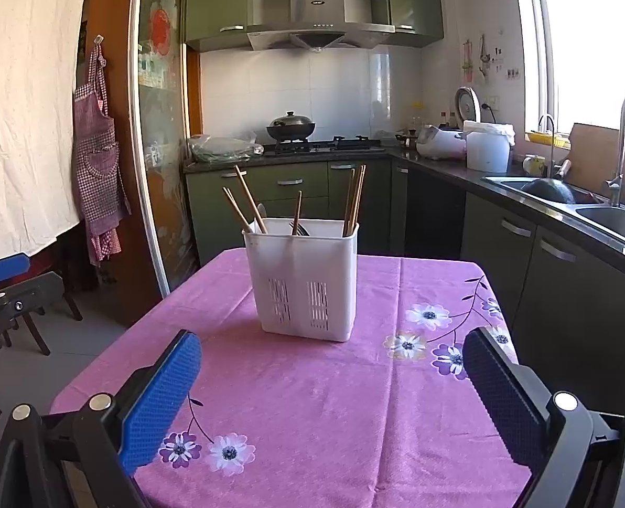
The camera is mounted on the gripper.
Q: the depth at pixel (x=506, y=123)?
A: The distance from the camera to pixel (x=506, y=123) is 144.1cm.
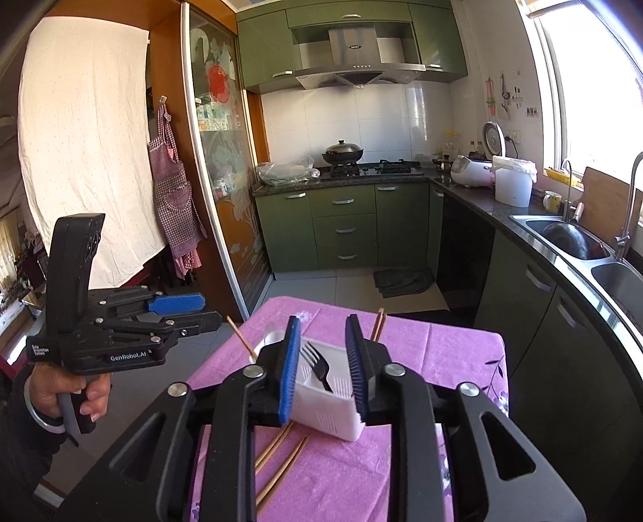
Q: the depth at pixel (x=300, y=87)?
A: The distance from the camera to pixel (x=300, y=87) is 175.6cm.
